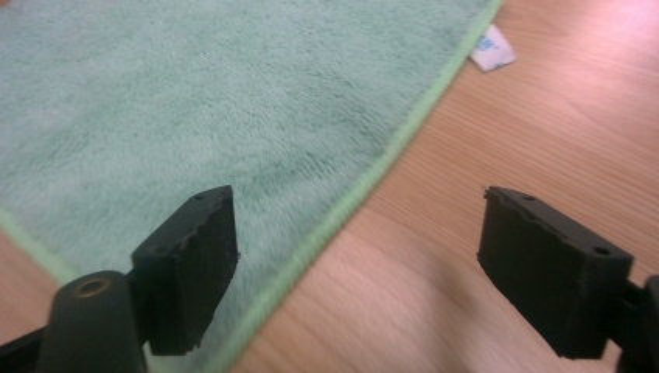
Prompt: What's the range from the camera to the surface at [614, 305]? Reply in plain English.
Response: Looking through the camera, the surface at [614, 305] is about 61mm away.

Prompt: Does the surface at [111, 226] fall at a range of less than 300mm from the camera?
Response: yep

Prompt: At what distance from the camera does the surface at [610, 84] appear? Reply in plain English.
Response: The depth of the surface at [610, 84] is 161mm.

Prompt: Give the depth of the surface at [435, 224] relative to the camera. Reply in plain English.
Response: The distance from the camera to the surface at [435, 224] is 127mm.

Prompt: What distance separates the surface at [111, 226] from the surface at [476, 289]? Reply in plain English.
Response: The vector from the surface at [111, 226] to the surface at [476, 289] has a length of 136mm.

